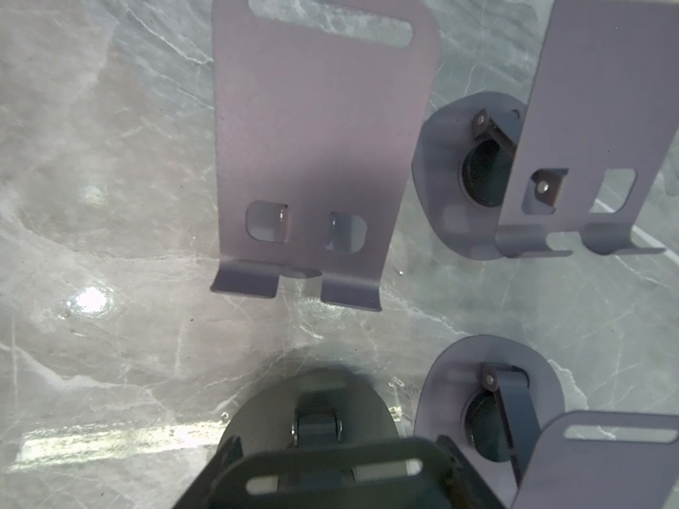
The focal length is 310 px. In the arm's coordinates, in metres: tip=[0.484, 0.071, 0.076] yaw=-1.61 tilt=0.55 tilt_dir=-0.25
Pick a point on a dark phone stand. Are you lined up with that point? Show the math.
Dark phone stand: at (313, 404)
Going straight down, the gripper lands at: (324, 395)
Gap right in the picture ≈ -0.006 m
Gap up in the picture ≈ -0.003 m
Picture right, in the arm's axes = (cos(yaw), sin(yaw)) = (cos(-1.61), sin(-1.61)) = (-0.039, -0.999)
Picture up, in the arm's axes = (-sin(yaw), cos(yaw)) = (0.999, -0.039)
Move = gap right × picture right + gap up × picture up = -0.006 × (-0.039, -0.999) + (-0.003) × (0.999, -0.039) = (-0.003, 0.006) m
Goal = tip + move = (0.484, 0.071) + (-0.003, 0.006) = (0.481, 0.077) m
Length of the move = √((-0.003)² + 0.006²) = 0.007 m
Lined up (within 0.02 m)? 0.007 < 0.02, so yes
